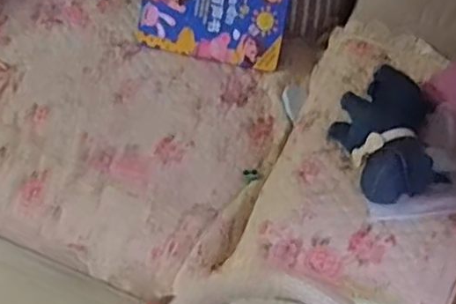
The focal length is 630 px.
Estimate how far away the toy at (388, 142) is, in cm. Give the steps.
Opposite edges: (377, 67), (447, 182)
Actual span ~ 21.2 cm
Span in the image = sqrt((447 - 377)**2 + (182 - 67)**2) = 135 px
Depth = focal length * actual span / span in the image = 630 * 21.2 / 135 = 98.9 cm
